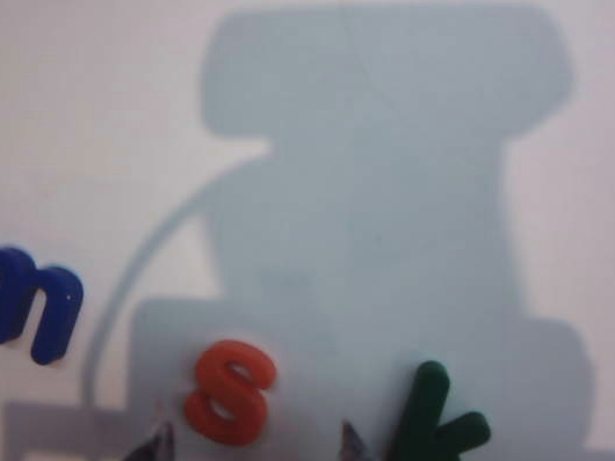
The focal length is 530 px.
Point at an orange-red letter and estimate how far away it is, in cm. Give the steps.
Location: (224, 386)
Opposite edges: (216, 440), (245, 343)
Size in pixels = sqrt((245 - 216)**2 + (440 - 343)**2) = 101 px
Physical size ~ 2.4 cm
Depth = focal length * physical size / size in pixels = 530 * 2.4 / 101 = 12.6 cm
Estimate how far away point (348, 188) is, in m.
0.122
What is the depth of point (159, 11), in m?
0.125
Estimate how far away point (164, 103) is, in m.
0.126
